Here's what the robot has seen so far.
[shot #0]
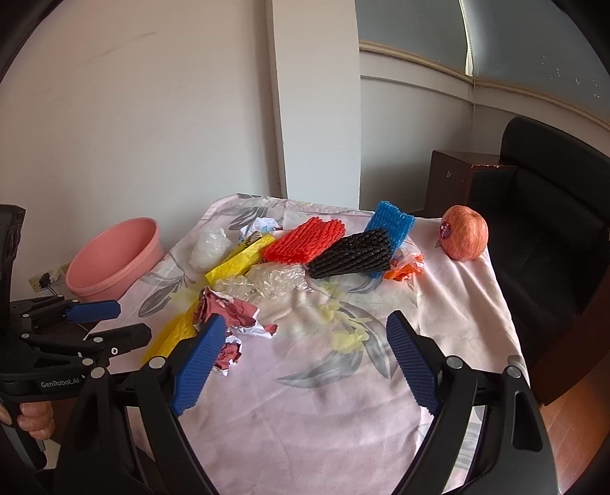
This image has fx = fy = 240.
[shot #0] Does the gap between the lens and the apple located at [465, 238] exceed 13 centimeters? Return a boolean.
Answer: true
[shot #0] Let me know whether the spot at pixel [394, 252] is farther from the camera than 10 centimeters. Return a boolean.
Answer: true
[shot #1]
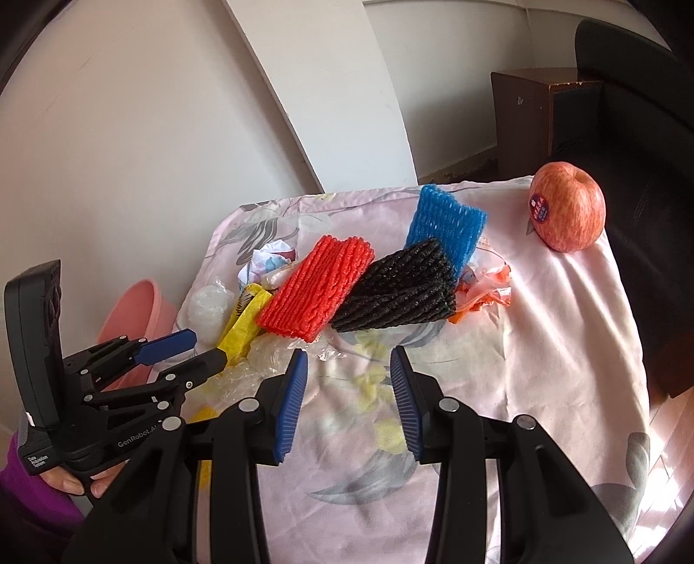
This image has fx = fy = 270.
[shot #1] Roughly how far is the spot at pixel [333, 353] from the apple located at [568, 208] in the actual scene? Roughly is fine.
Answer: Around 23 centimeters.
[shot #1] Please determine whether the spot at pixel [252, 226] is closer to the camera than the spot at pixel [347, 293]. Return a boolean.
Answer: false
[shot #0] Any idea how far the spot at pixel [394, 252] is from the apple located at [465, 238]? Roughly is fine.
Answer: Around 11 centimeters, point to point.
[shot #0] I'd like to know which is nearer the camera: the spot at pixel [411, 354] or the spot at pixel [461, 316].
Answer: The spot at pixel [411, 354] is closest.
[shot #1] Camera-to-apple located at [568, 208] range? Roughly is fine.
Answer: I'd say 15 centimeters.
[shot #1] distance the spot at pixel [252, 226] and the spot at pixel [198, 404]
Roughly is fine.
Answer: Looks like 25 centimeters.
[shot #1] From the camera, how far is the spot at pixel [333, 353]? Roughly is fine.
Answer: 22 centimeters or so.
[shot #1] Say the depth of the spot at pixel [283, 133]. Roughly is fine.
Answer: Estimated at 61 centimeters.
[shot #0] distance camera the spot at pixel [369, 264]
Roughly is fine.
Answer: About 24 centimeters.
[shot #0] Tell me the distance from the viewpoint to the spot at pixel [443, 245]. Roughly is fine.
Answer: About 31 centimeters.
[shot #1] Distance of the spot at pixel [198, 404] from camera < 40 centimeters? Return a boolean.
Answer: true
